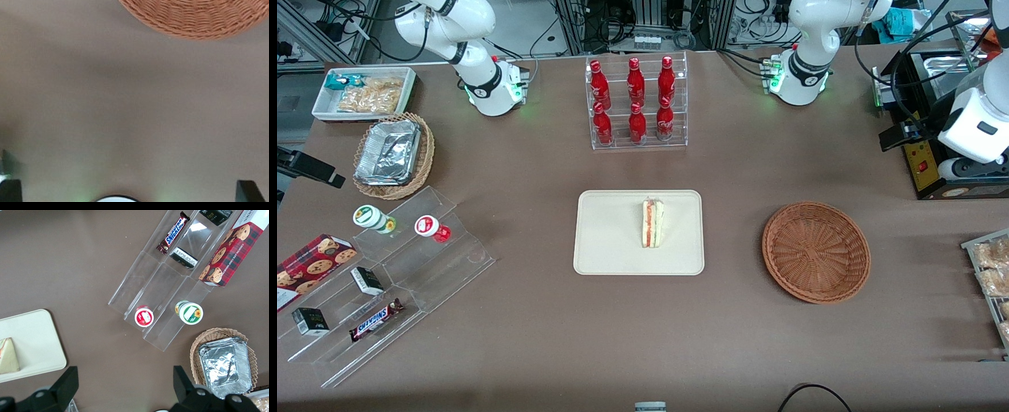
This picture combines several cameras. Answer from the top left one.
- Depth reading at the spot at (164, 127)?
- 68.7 cm.
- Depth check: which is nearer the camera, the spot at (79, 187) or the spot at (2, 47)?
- The spot at (2, 47).
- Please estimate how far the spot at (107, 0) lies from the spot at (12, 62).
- 21.7 cm.
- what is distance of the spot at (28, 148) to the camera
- 76.1 cm.
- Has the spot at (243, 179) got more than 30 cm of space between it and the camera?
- Yes.
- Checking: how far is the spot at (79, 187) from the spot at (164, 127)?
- 23.8 cm.
